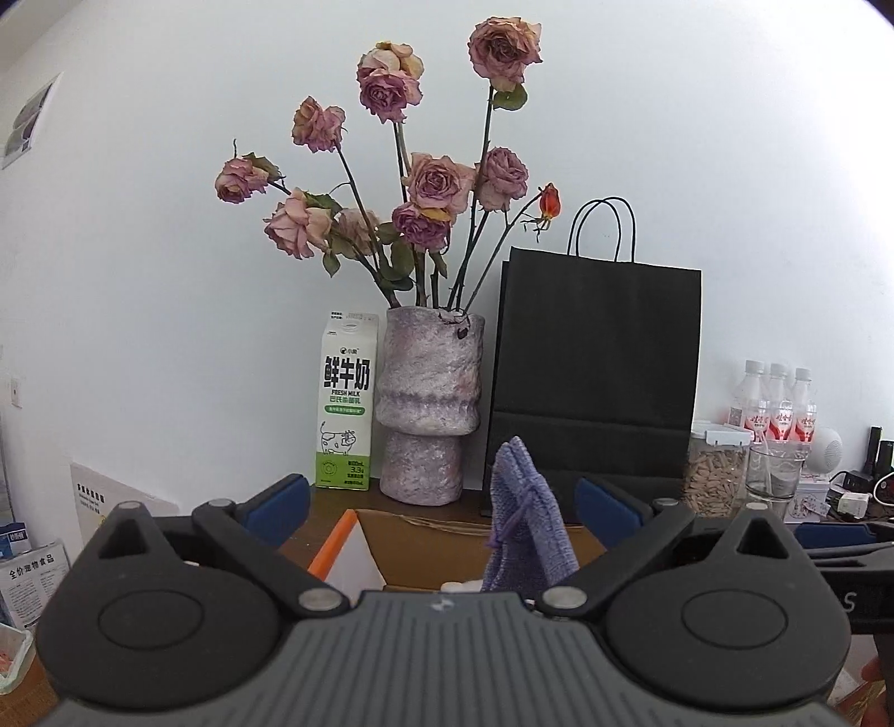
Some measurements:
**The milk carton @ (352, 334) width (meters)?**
Approximately 0.070 m

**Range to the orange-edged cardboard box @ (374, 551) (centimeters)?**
Approximately 29.4 cm

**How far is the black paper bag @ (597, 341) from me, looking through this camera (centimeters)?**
Approximately 47.5 cm

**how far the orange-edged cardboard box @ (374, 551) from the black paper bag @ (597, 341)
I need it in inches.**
Approximately 13.5 in

